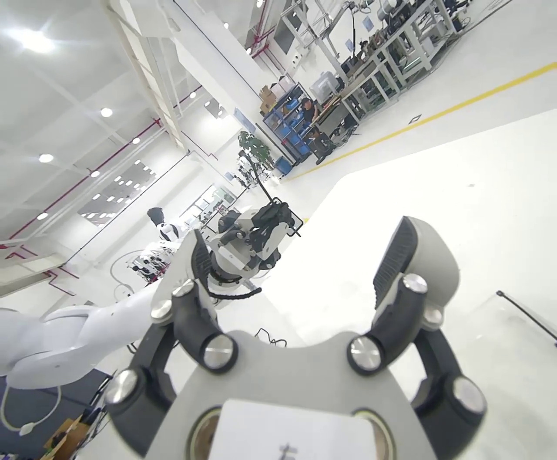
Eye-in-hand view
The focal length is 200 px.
camera depth of the surface at <303, 142> (m) = 4.43
depth of the surface at <296, 183> (m) = 4.17
the surface at <177, 125> camera depth (m) = 6.02
depth to the surface at <423, 194> (m) = 0.44
viewer distance to the surface at <70, 90> (m) = 4.11
the surface at <70, 90> ↔ the surface at <125, 38> distance (m) = 1.63
